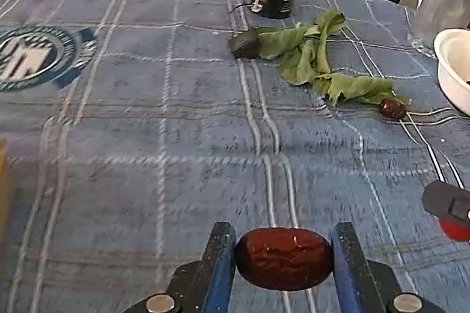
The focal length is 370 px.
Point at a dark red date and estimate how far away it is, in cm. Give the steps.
Location: (280, 259)
Endpoints: (283, 227), (283, 290)
Span in the image = 290 − 227 = 63 px
Actual span ≈ 2.0 cm
Depth = focal length × actual span ÷ span in the image = 370 × 2.0 ÷ 63 = 11.7 cm
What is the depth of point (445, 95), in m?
0.41
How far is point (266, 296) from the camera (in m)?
0.20
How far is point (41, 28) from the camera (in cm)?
33.7
